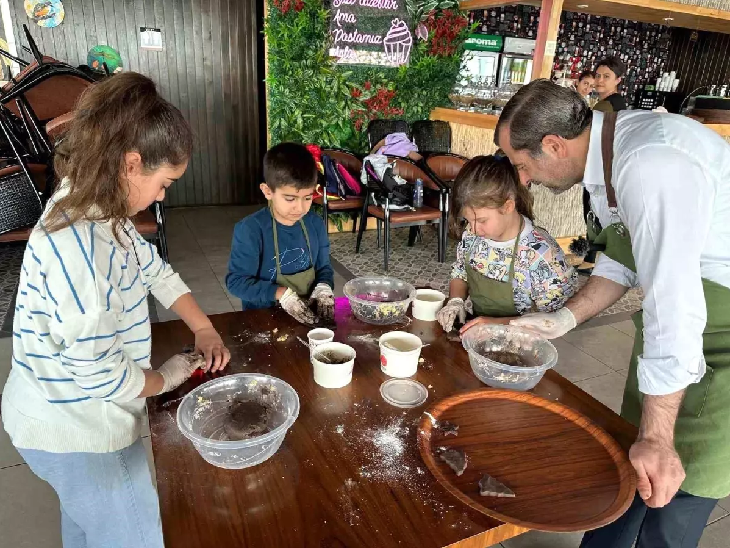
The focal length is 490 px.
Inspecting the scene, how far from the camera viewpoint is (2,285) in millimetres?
3762

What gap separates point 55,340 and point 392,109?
15.9 ft

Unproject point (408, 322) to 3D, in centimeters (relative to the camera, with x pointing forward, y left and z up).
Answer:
(160, -14, -16)

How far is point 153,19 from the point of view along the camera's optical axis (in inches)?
207

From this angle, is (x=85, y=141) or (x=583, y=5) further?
(x=583, y=5)

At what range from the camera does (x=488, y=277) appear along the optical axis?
181cm

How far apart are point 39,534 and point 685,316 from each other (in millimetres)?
2083

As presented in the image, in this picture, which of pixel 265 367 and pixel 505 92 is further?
pixel 505 92

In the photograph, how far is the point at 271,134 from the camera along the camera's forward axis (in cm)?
499

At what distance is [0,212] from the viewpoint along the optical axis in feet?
9.51

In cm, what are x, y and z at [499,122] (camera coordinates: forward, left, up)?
(133, -36, 41)

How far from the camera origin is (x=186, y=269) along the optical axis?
421 cm

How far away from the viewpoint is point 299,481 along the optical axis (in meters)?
0.93

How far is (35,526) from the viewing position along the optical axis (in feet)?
5.72

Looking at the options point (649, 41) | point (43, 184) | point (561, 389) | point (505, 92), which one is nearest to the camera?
point (561, 389)

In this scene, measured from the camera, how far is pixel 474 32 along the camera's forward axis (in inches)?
236

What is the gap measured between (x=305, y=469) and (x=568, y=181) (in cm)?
94

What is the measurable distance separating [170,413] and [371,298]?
80 centimetres

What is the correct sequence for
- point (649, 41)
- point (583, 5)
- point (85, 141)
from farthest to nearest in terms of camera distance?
point (649, 41), point (583, 5), point (85, 141)

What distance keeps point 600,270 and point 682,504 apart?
66 centimetres

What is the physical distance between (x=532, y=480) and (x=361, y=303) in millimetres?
759

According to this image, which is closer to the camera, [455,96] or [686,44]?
[455,96]

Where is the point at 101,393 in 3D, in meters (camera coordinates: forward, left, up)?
(0.97, 0.52, -0.23)
